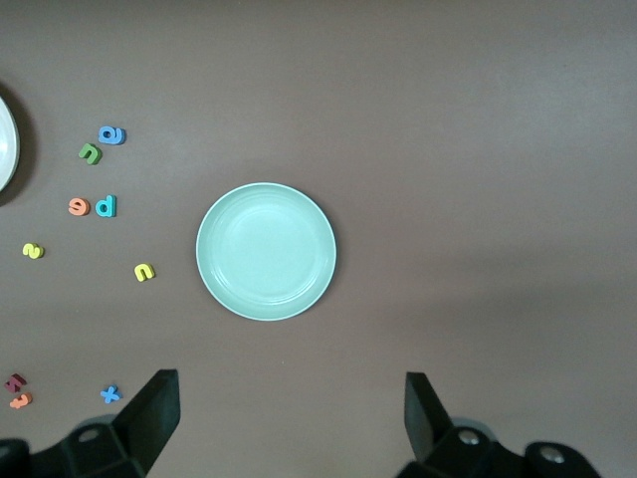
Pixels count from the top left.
Going straight from the surface at x=173, y=108 to the surface at x=376, y=272 covers 37 cm.
Going straight from the surface at x=166, y=383 to the surface at x=588, y=295 covers 63 cm.
Going straight from the surface at x=326, y=49 to the surface at x=59, y=160 covers 42 cm.
From the viewpoint of this photo, the surface at x=166, y=383 is 14 cm away.
Measured from the camera, the surface at x=110, y=69 is 54 cm away.
